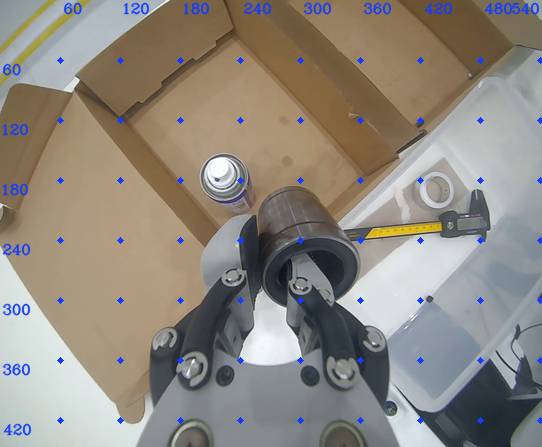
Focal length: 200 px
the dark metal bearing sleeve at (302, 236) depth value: 109 millimeters
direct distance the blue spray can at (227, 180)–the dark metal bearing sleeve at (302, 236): 91 millimeters
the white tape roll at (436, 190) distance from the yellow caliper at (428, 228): 59 millimeters
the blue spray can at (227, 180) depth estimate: 168 millimeters
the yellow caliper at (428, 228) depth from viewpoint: 261 millimeters
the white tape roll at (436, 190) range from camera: 270 millimeters
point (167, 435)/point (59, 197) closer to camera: point (167, 435)
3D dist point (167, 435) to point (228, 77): 356 millimeters
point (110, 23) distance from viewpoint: 1129 millimeters
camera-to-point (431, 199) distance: 271 millimeters
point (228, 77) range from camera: 278 millimeters
